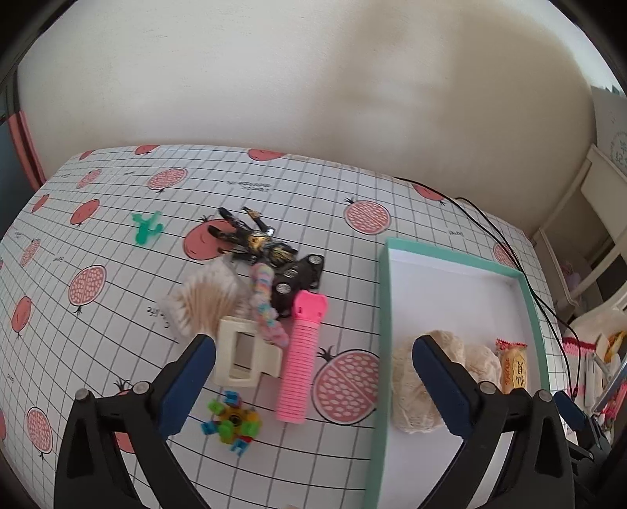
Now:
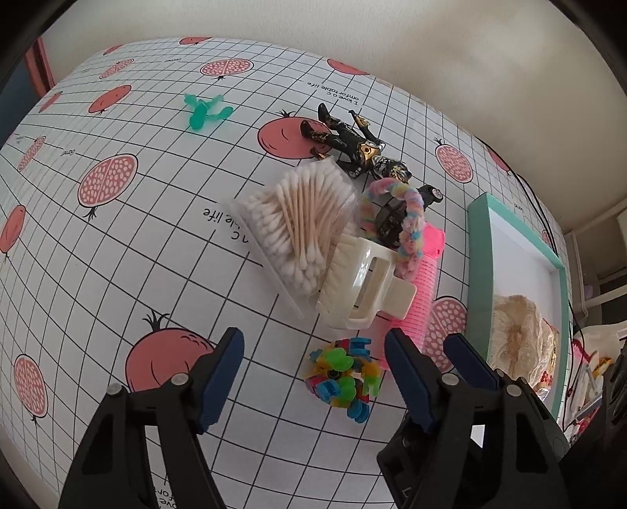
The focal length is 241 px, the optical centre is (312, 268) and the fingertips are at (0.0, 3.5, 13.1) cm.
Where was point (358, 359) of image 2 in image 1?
[228, 407]
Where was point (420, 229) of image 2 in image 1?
[264, 303]
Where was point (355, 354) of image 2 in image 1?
[227, 404]
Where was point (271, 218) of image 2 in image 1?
[179, 311]
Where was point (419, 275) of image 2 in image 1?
[295, 338]
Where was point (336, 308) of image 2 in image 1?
[217, 372]
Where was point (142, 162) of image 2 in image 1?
[109, 272]
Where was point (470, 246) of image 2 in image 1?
[379, 296]
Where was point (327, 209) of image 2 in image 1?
[216, 299]
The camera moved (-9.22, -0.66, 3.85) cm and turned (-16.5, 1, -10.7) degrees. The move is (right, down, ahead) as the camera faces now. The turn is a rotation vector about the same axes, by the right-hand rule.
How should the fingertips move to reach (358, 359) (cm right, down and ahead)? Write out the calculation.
Match in image 1: (228, 407)
Lens distortion: too large to triangulate
Depth ≈ 11.9 cm
Right of the camera ≈ 2.4 cm
Down from the camera ≈ 4.8 cm
Offset = (right, down, depth) - fingertips = (2.4, 4.8, 11.9) - (0.0, 3.5, 13.1) = (2.4, 1.3, -1.2) cm
Between the fingers? maybe
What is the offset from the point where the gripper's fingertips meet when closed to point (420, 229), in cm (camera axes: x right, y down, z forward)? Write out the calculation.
Match in image 1: (264, 303)
Lens distortion: small
Without the rotation = (264, 303) rotated by (16.5, -1, 10.7) degrees = (260, 223)
Disparity in x = 260 - 420 = -160 px
Pixels from centre = 260 - 312 = -52 px
Depth = (focal length * move right - pixels from centre * move ahead) / disparity = (241 * (-9.22) - (-52) * 3.85) / (-160) = (-2222.02 - (-200.2)) / (-160) = -2021.82 / (-160) = 12.6 cm
Right of the camera ≈ 6.2 cm
Down from the camera ≈ -2.2 cm
Offset = (right, down, depth) - fingertips = (6.2, -2.2, 12.6) - (0.0, 3.5, 13.1) = (6.2, -5.7, -0.5) cm
Between the fingers? no
